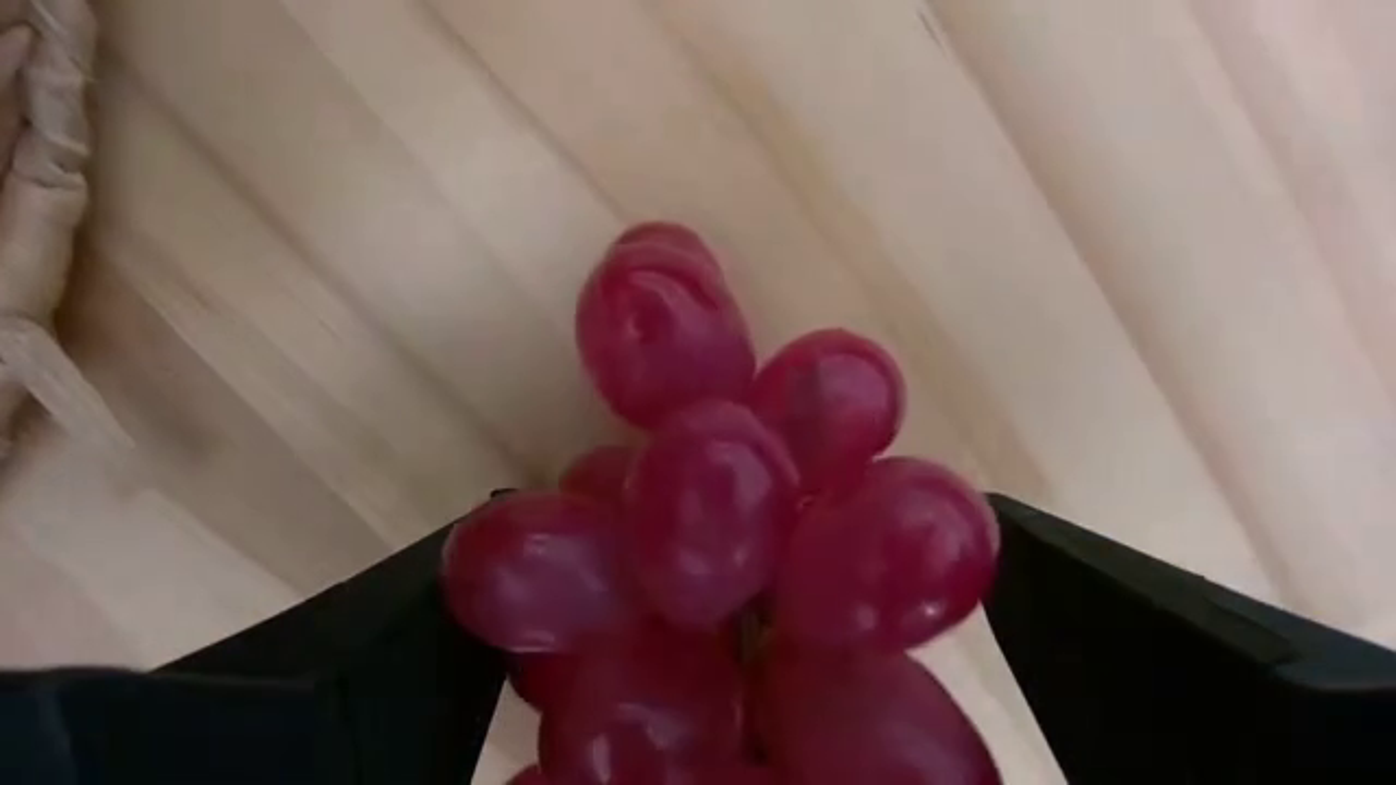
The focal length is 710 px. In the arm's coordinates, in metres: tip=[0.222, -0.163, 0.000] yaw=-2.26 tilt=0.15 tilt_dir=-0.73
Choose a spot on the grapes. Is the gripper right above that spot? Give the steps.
Grapes: at (720, 524)
Going straight down, the gripper lands at: (759, 515)
Gap right in the picture ≈ -0.007 m
Gap up in the picture ≈ 0.013 m
Picture right, in the arm's axes = (cos(yaw), sin(yaw)) = (cos(-2.26), sin(-2.26)) = (-0.636, -0.772)
Picture up, in the arm's axes = (-sin(yaw), cos(yaw)) = (0.772, -0.636)
Move = gap right · picture right + gap up · picture up = -0.007 · (-0.636, -0.772) + 0.013 · (0.772, -0.636) = (0.014, -0.003) m
New position = tip + move = (0.222, -0.163) + (0.014, -0.003) = (0.236, -0.166) m
Distance to move = √(0.014² + (-0.003)²) = 0.014 m
Lined up (within 0.02 m)? 0.014 < 0.02, so yes
